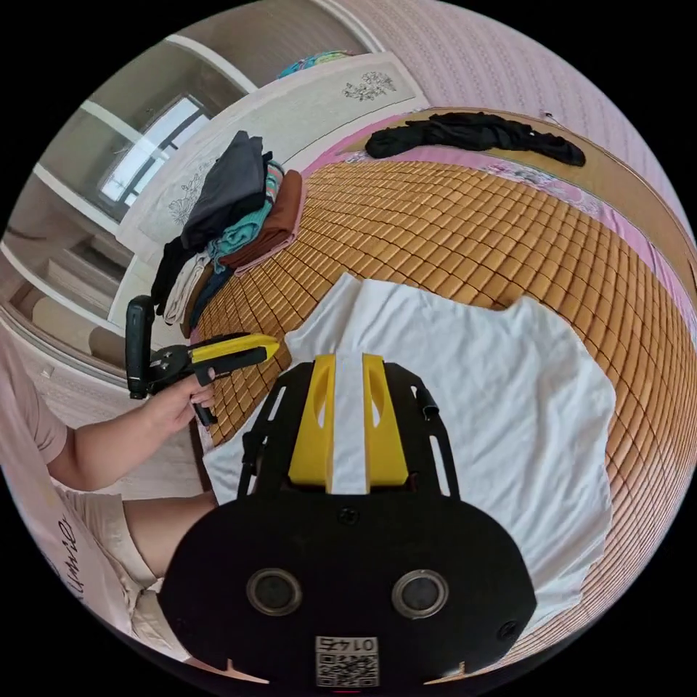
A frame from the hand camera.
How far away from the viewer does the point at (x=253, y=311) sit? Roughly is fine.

The photo places the point at (x=253, y=311) at a depth of 0.41 m.

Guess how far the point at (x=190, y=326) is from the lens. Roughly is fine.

The point at (x=190, y=326) sits 0.59 m from the camera.

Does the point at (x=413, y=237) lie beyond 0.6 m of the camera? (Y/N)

N

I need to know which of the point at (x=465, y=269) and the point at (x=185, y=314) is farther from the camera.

Comparing how far the point at (x=465, y=269) and the point at (x=185, y=314) are from the camera, the farther is the point at (x=185, y=314).

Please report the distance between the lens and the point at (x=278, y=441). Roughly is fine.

As far as I can tell, the point at (x=278, y=441) is 0.07 m from the camera.

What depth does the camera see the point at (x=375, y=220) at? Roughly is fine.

The point at (x=375, y=220) is at a depth of 0.33 m.

